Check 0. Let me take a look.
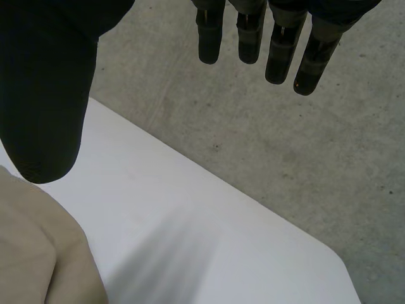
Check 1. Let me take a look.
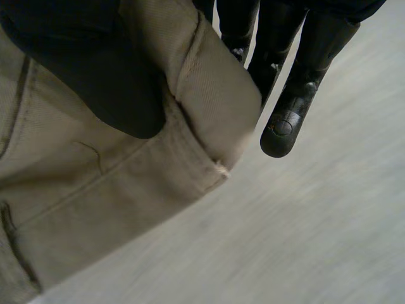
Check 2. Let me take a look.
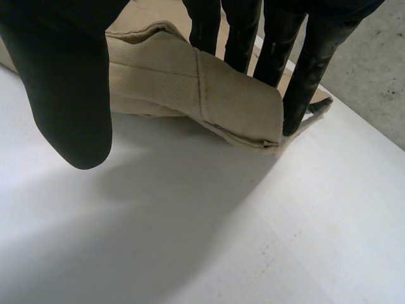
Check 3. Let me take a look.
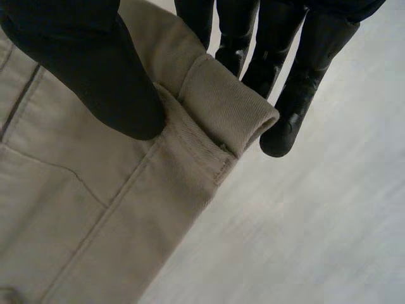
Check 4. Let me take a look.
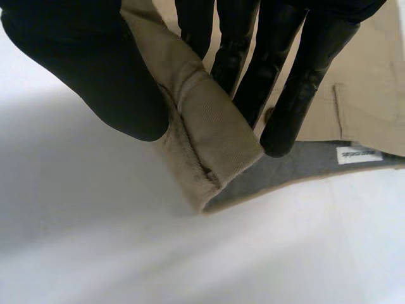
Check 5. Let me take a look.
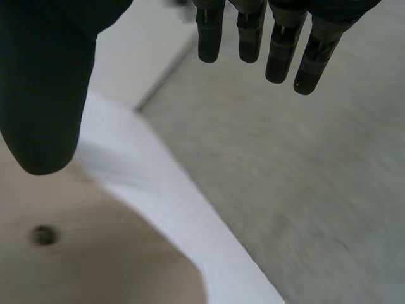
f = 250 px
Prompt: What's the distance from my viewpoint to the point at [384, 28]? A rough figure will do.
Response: 54 cm

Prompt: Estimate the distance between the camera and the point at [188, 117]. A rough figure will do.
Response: 77 cm

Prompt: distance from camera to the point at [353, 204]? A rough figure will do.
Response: 49 cm

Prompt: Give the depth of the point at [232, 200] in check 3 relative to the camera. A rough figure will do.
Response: 57 cm

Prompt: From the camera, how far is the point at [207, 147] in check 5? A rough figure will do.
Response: 71 cm

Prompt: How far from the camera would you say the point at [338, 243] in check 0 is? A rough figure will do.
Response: 67 cm

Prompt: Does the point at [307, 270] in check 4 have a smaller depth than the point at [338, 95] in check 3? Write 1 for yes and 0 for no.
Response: 1

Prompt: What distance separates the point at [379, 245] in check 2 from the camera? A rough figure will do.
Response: 22 cm

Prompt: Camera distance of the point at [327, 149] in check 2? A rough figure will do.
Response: 32 cm

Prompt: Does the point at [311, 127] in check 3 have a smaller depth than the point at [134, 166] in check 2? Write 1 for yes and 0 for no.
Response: 0

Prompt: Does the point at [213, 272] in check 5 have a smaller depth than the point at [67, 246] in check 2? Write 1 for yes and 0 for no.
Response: 0

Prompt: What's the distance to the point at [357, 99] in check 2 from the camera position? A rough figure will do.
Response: 59 cm

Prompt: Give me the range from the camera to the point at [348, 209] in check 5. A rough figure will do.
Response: 49 cm

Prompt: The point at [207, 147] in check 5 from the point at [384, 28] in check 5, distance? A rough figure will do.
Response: 49 cm

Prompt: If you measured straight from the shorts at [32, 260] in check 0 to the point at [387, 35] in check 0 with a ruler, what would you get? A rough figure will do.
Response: 75 cm

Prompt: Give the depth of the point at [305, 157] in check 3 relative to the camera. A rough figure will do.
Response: 61 cm

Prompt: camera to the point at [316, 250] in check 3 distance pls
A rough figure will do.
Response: 53 cm

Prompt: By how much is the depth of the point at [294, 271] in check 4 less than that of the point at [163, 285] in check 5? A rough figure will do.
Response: 8 cm

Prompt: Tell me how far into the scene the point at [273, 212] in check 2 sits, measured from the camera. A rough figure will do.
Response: 19 cm

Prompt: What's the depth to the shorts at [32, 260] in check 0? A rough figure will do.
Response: 26 cm

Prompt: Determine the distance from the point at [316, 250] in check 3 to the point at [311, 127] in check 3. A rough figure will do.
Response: 30 cm

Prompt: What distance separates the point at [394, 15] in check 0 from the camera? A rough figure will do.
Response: 54 cm

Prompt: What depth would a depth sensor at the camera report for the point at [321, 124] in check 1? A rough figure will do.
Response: 63 cm

